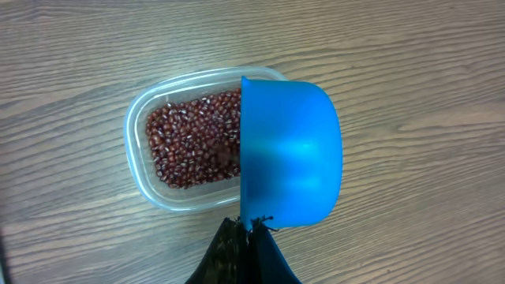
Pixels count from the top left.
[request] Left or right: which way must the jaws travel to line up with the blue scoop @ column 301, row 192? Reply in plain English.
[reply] Aligning the TCP with the blue scoop @ column 301, row 192 requires a shift to the right.
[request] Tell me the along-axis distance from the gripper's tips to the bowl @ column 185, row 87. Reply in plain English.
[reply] The approach-axis offset between the TCP and the bowl @ column 185, row 87 is 15.5 centimeters.
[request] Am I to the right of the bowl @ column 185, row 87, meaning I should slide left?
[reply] Yes
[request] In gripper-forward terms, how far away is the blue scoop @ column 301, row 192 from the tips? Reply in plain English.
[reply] Looking down the gripper's axis, the fingertips are behind the blue scoop @ column 301, row 192 by 1.0 centimeters.
